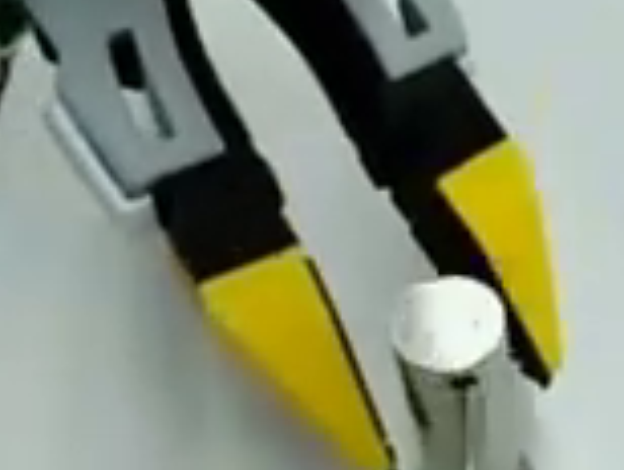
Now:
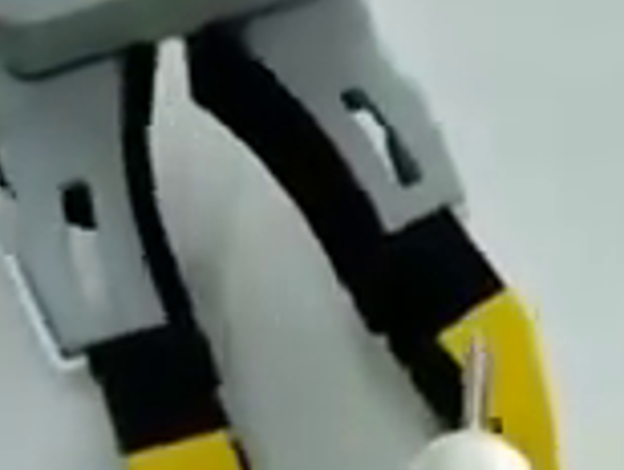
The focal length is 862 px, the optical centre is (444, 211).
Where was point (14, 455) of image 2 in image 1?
[16, 354]
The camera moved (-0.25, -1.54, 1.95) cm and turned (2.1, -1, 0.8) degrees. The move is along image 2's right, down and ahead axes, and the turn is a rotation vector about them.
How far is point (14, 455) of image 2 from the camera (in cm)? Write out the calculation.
Same point in image 1: (16, 354)
Lens distortion: too large to triangulate
Estimated depth ≈ 20.9 cm
